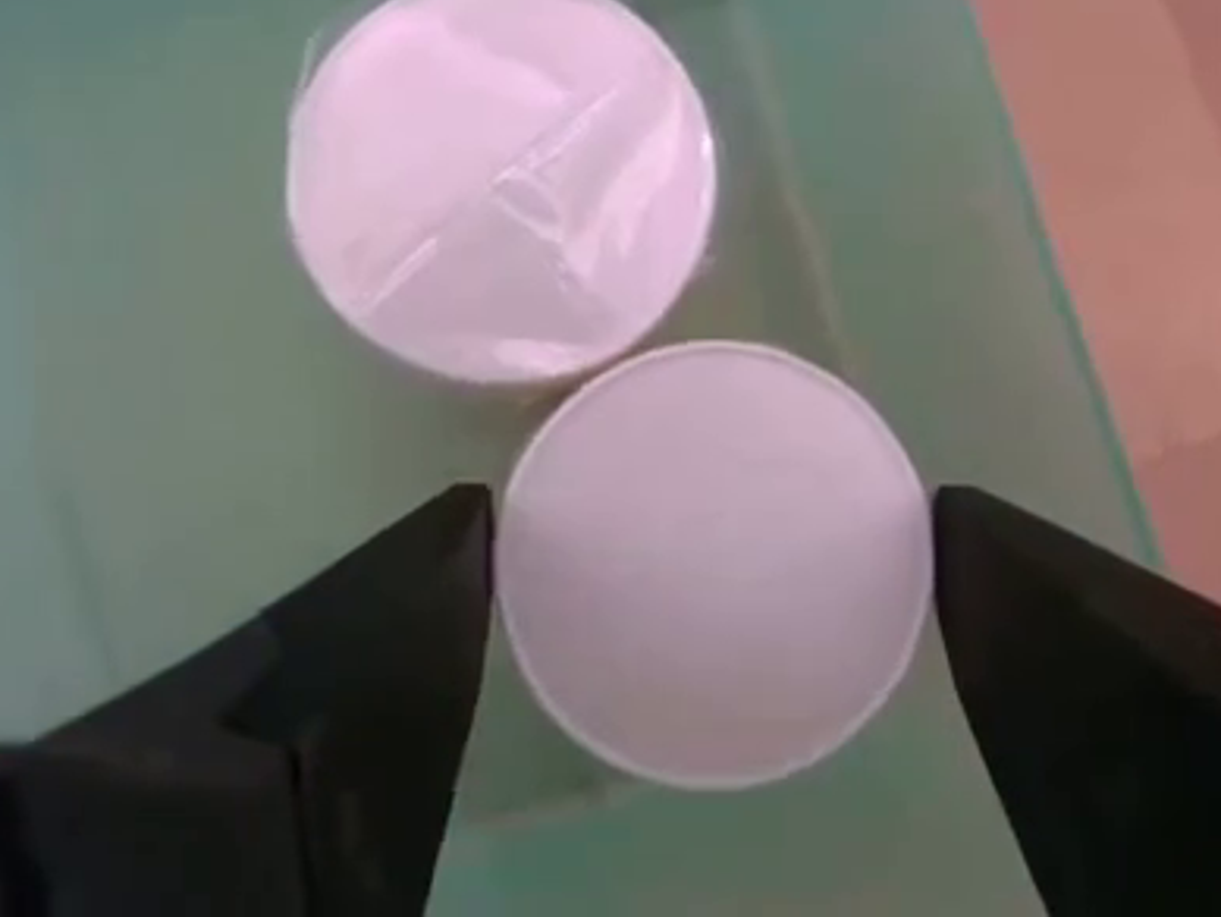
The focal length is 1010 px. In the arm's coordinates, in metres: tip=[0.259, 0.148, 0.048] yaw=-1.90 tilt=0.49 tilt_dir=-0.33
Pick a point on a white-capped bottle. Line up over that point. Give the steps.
White-capped bottle: pixel (714, 510)
Where the gripper would land: (730, 522)
Error right in the picture ≈ -0.003 m
Error up in the picture ≈ 0.001 m
Picture right, in the arm's axes = (cos(yaw), sin(yaw)) = (cos(-1.90), sin(-1.90)) = (-0.323, -0.946)
Picture up, in the arm's axes = (-sin(yaw), cos(yaw)) = (0.946, -0.323)
Move = error right × picture right + error up × picture up = -0.003 × (-0.323, -0.946) + 0.001 × (0.946, -0.323) = (0.002, 0.003) m
New position = tip + move = (0.259, 0.148) + (0.002, 0.003) = (0.261, 0.151) m
Distance to move = √(0.002² + 0.003²) = 0.004 m
Lined up already (within 0.02 m)? 0.004 < 0.02, so yes
